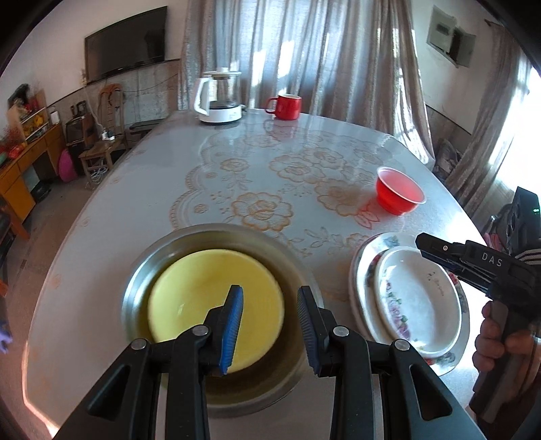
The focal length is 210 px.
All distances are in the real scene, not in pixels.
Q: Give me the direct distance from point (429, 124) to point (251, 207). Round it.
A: Around 272 centimeters.
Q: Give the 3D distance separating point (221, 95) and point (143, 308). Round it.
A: Looks like 59 centimeters.
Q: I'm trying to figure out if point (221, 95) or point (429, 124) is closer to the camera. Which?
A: Point (221, 95), it seems.
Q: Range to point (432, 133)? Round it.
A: It's roughly 173 centimeters from the lens.
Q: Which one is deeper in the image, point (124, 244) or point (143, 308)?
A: Point (124, 244) is the farther one.
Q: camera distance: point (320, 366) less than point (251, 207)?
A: Yep
